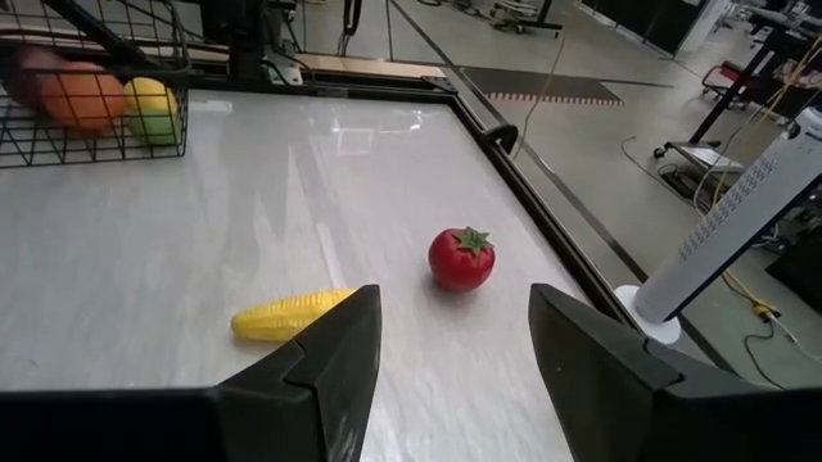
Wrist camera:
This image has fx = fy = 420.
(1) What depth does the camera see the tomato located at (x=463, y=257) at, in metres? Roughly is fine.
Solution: 0.43 m
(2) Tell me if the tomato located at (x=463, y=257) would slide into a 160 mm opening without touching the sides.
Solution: Yep
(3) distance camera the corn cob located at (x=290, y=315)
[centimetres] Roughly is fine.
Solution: 35 cm
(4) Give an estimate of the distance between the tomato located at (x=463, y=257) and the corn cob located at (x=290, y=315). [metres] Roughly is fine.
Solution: 0.18 m
